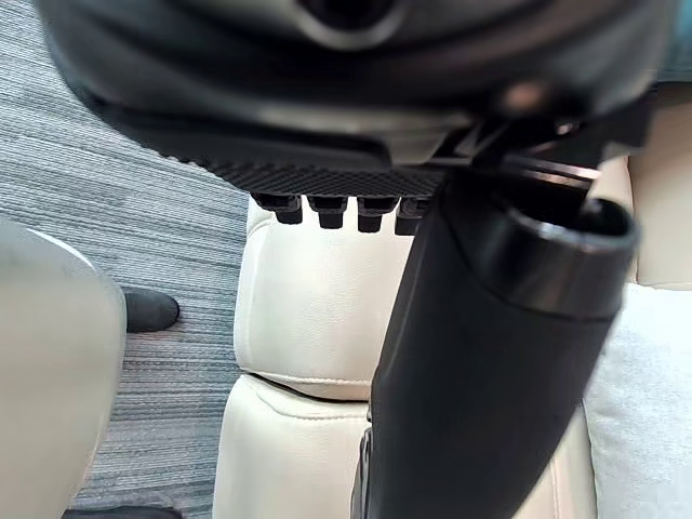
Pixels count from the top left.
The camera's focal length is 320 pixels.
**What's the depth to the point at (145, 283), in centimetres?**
52.5 centimetres

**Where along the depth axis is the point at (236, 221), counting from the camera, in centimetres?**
60.8 centimetres

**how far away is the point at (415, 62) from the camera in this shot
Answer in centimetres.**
4.0 centimetres

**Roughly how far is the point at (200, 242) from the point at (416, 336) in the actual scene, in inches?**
23.4 inches

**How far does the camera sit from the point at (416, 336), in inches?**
2.4 inches

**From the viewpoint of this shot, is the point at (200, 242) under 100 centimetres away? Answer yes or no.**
Yes

